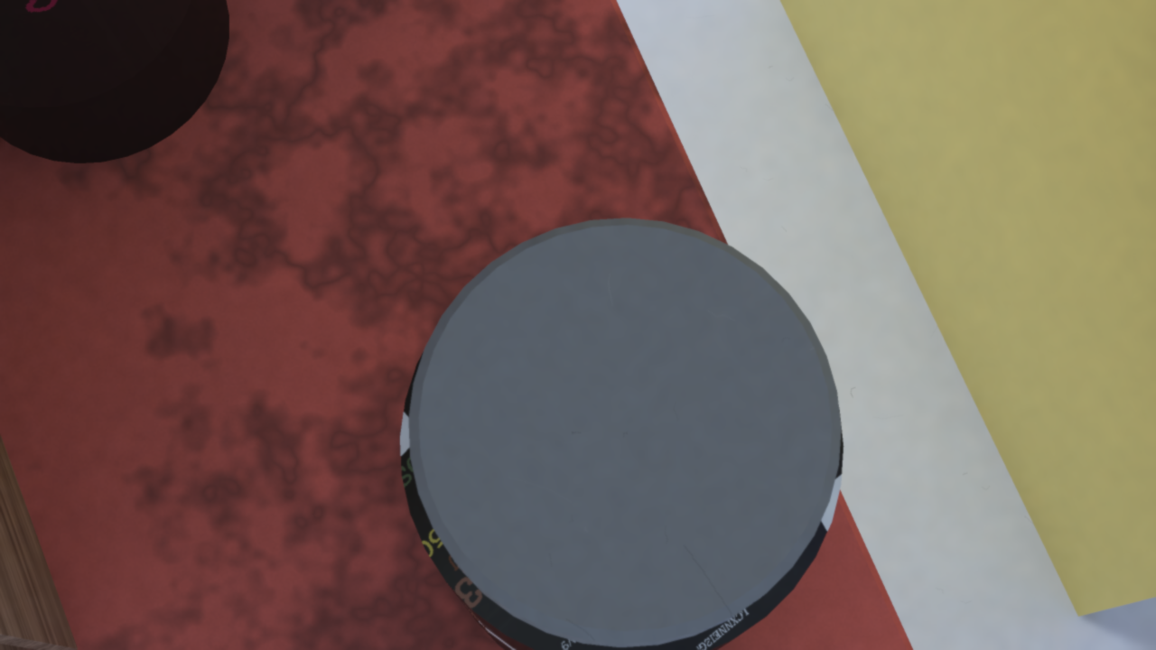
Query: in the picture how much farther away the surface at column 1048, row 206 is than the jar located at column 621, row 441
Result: 28.8 in
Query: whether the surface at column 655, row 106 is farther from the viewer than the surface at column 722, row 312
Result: yep
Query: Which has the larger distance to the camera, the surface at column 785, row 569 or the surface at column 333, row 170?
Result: the surface at column 333, row 170
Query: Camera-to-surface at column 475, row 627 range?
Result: 16.1 in
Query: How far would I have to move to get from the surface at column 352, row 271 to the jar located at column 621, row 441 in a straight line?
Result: 6.5 in
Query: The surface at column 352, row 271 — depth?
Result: 17.0 in
